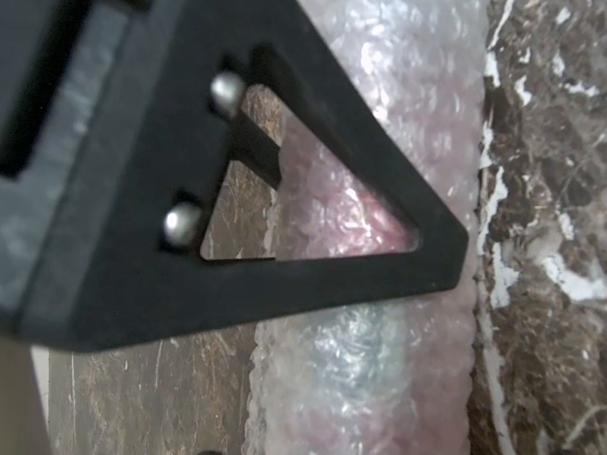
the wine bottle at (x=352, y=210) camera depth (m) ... 0.096
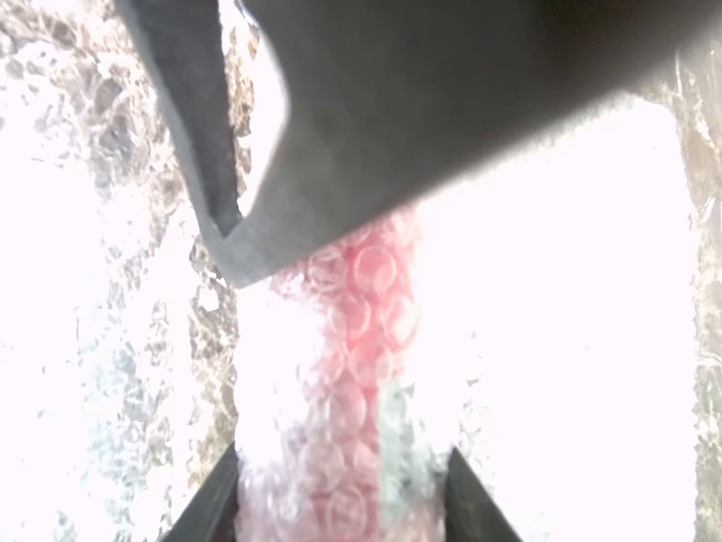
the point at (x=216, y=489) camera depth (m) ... 0.071
